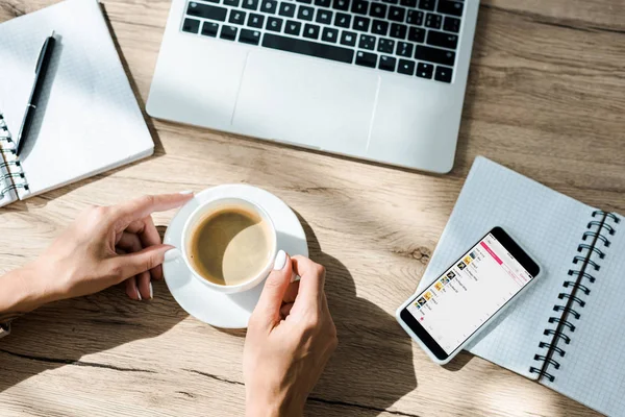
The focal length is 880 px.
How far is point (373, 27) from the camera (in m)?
0.89
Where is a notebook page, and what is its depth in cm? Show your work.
Location: (533, 234)
Endpoints: (508, 169), (521, 373)
Apparent size = √((521 − 508)² + (373 − 169)²) = 204 px
Actual size ≈ 20.5 cm
Distance = focal length × actual size ÷ apparent size = 880 × 20.5 ÷ 204 = 88.4 cm
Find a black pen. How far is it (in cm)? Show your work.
Location: (36, 89)
Endpoints: (18, 154), (53, 31)
Apparent size = √((53 − 18)² + (154 − 31)²) = 128 px
Actual size ≈ 12.9 cm
Distance = focal length × actual size ÷ apparent size = 880 × 12.9 ÷ 128 = 88.7 cm
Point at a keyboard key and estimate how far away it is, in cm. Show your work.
Location: (308, 48)
Endpoints: (263, 39), (353, 56)
Apparent size = √((353 − 263)² + (56 − 39)²) = 92 px
Actual size ≈ 9.4 cm
Distance = focal length × actual size ÷ apparent size = 880 × 9.4 ÷ 92 = 89.9 cm
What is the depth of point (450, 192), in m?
0.89
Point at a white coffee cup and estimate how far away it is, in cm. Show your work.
Location: (215, 209)
Endpoints: (200, 205), (260, 281)
Apparent size = √((260 − 200)² + (281 − 205)²) = 97 px
Actual size ≈ 9.1 cm
Distance = focal length × actual size ÷ apparent size = 880 × 9.1 ÷ 97 = 82.6 cm
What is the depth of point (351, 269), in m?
0.88
